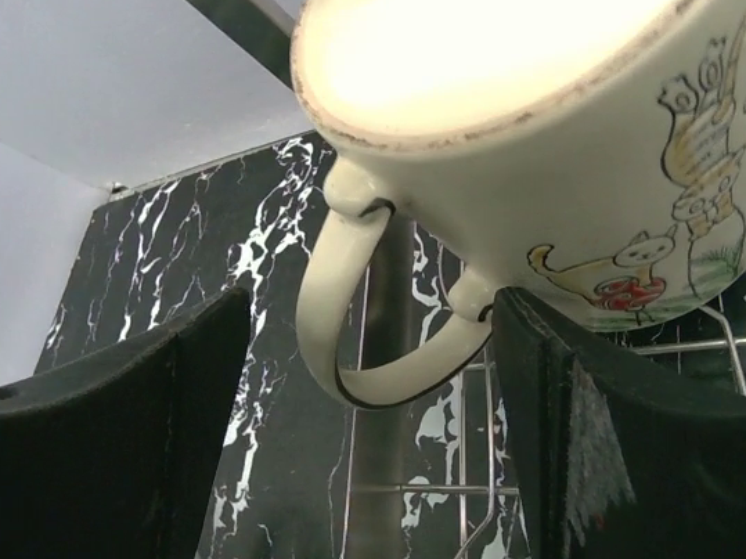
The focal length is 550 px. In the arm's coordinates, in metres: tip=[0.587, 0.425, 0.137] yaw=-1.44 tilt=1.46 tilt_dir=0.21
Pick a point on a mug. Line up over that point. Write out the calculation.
Mug: pixel (551, 79)
Going straight down, the gripper lands at: (526, 391)
Error right in the image ≈ 0.068 m
Error up in the image ≈ 0.002 m
Image right, in the arm's axes = (cos(yaw), sin(yaw)) = (cos(-1.44), sin(-1.44)) = (0.130, -0.991)
Image up, in the arm's axes = (-sin(yaw), cos(yaw)) = (0.991, 0.130)
Move = error right × image right + error up × image up = 0.068 × (0.130, -0.991) + 0.002 × (0.991, 0.130) = (0.011, -0.067) m
Target = tip + move = (0.587, 0.425) + (0.011, -0.067) = (0.598, 0.358) m
Length of the move = √(0.011² + (-0.067)²) = 0.068 m
Lined up before the move (within 0.02 m)? 0.068 ≥ 0.02, so no
